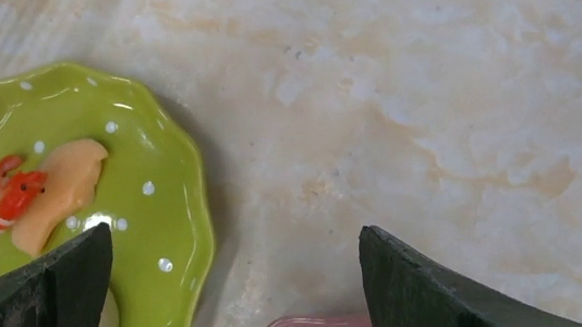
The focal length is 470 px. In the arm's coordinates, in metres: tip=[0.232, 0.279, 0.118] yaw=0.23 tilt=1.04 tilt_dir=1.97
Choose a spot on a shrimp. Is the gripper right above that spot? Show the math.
Shrimp: pixel (10, 195)
Spot straight below the gripper: (291, 237)
Error right in the image: about -0.144 m
Error up in the image: about 0.021 m
Image right, in the arm's axes = (cos(yaw), sin(yaw)) = (cos(0.23), sin(0.23)) = (0.974, 0.228)
Image up, in the arm's axes = (-sin(yaw), cos(yaw)) = (-0.228, 0.974)
Move = error right * image right + error up * image up = -0.144 * (0.974, 0.228) + 0.021 * (-0.228, 0.974) = (-0.145, -0.012) m
Target = tip + move = (0.232, 0.279) + (-0.145, -0.012) = (0.087, 0.267) m
Distance to move = sqrt((-0.145)^2 + (-0.012)^2) = 0.145 m
Lined up (within 0.02 m)? 0.145 >= 0.02, so no
